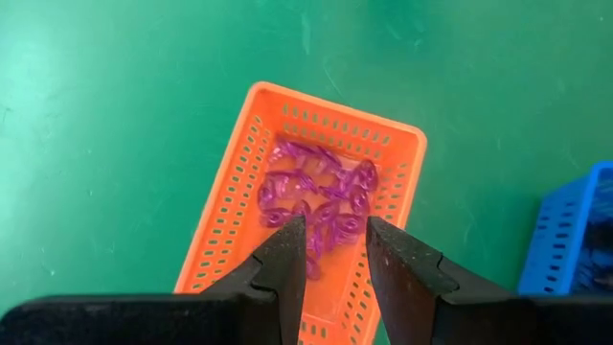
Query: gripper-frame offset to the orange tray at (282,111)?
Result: left: 1.1 in, up: 0.9 in and forward: 4.6 in
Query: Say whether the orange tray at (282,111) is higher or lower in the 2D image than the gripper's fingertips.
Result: higher
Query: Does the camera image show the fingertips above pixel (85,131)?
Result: no
